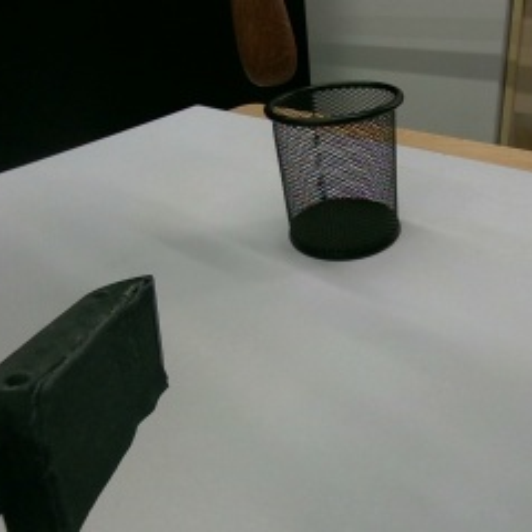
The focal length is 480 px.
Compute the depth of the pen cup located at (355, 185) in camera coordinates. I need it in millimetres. 305 millimetres
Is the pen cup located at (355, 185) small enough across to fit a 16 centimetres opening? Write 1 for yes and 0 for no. 1
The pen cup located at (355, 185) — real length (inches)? 4.9 inches
